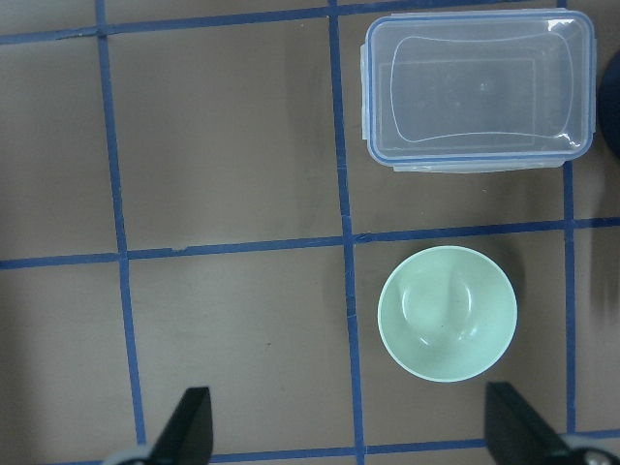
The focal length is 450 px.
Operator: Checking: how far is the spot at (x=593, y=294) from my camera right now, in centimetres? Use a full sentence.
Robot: The distance from the camera to the spot at (x=593, y=294) is 48.9 centimetres.
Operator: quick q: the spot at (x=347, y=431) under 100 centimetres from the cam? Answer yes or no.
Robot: Yes.
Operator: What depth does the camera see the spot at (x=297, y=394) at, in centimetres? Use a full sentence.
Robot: The range from the camera to the spot at (x=297, y=394) is 50.3 centimetres.
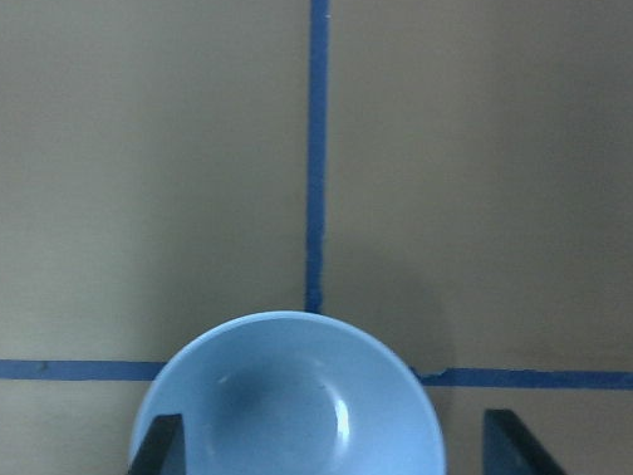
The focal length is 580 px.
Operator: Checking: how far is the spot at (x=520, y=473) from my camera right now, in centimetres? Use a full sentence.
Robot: The distance from the camera to the spot at (x=520, y=473) is 12.7 centimetres.
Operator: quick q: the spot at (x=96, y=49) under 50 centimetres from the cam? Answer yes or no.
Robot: Yes.
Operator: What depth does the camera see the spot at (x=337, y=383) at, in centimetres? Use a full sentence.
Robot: The range from the camera to the spot at (x=337, y=383) is 29.2 centimetres.
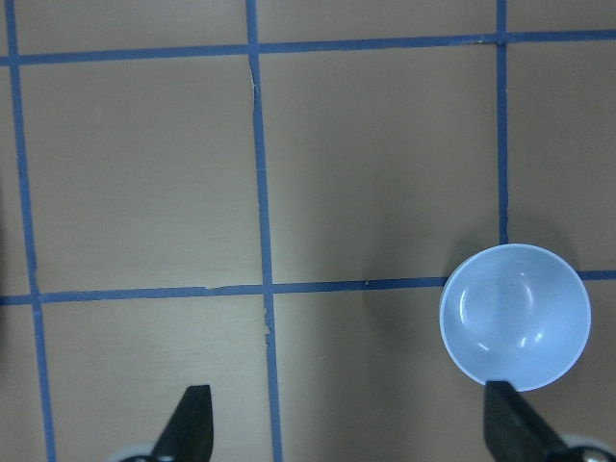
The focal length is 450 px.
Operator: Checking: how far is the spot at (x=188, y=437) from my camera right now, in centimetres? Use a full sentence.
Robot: The distance from the camera to the spot at (x=188, y=437) is 11.9 centimetres.
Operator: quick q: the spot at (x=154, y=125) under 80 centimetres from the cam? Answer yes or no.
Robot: Yes.
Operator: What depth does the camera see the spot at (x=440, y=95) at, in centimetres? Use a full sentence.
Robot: The range from the camera to the spot at (x=440, y=95) is 47.6 centimetres.
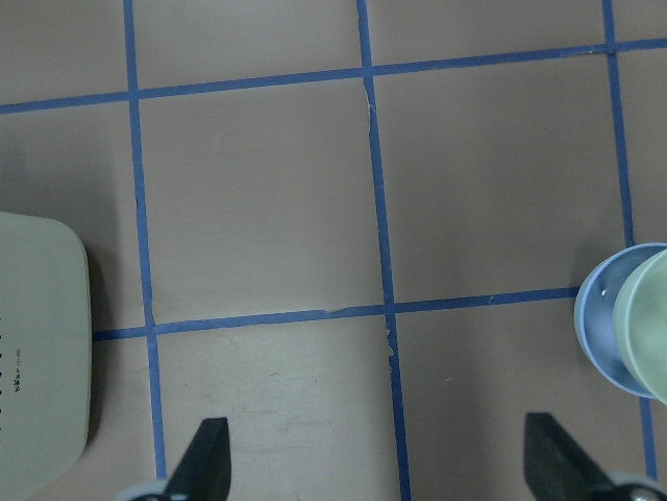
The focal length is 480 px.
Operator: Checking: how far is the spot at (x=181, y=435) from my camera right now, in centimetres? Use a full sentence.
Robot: The distance from the camera to the spot at (x=181, y=435) is 48.6 centimetres.
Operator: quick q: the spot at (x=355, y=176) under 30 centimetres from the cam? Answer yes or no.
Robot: No.
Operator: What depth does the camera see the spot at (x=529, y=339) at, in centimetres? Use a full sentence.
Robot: The range from the camera to the spot at (x=529, y=339) is 47.9 centimetres.
